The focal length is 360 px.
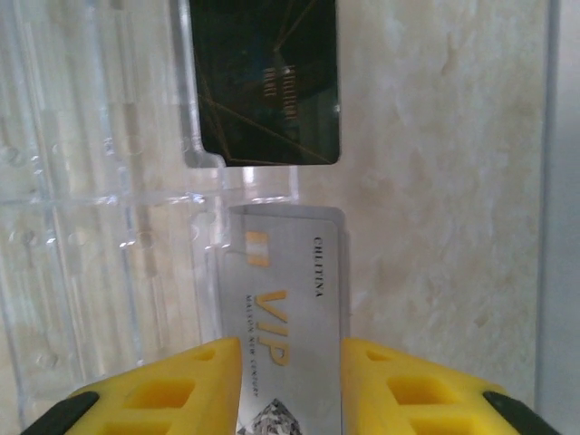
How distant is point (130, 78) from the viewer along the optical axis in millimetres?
168

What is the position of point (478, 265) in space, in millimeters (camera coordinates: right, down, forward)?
(162, 38, 305)

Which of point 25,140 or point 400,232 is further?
point 400,232

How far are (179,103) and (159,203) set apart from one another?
0.052 metres

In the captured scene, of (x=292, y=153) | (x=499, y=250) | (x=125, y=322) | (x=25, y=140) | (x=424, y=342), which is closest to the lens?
(x=292, y=153)

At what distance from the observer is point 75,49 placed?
157 mm

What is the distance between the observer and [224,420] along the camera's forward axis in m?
0.072

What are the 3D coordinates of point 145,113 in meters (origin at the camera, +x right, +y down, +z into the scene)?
(-0.071, -0.053, 0.173)

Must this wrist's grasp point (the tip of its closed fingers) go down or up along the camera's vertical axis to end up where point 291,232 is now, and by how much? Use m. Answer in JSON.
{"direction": "up", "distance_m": 0.032}

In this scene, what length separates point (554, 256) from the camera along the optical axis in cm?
36.2

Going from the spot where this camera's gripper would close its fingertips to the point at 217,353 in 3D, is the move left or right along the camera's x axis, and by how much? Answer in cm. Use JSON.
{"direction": "left", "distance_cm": 1.7}

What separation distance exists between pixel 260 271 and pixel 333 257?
0.026m

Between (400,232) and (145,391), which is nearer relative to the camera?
(145,391)

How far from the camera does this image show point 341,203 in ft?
0.761

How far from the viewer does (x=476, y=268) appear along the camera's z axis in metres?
0.304

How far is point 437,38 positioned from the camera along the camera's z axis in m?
0.246

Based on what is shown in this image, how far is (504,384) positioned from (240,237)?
368 millimetres

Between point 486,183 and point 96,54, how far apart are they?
0.939ft

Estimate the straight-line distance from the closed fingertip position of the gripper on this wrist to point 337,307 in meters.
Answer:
0.019

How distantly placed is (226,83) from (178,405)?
0.276 feet

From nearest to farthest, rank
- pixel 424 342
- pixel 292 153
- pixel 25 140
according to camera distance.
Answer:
pixel 292 153 < pixel 25 140 < pixel 424 342

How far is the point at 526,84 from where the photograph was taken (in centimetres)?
29.5

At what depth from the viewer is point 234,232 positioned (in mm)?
114

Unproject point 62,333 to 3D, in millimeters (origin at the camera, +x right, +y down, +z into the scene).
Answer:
(-111, 55, 172)

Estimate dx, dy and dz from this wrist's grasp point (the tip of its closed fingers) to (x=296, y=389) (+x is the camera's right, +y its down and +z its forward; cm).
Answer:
(0.2, 1.9, 2.2)

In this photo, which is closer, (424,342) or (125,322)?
(125,322)

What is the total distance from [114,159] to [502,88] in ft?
0.951
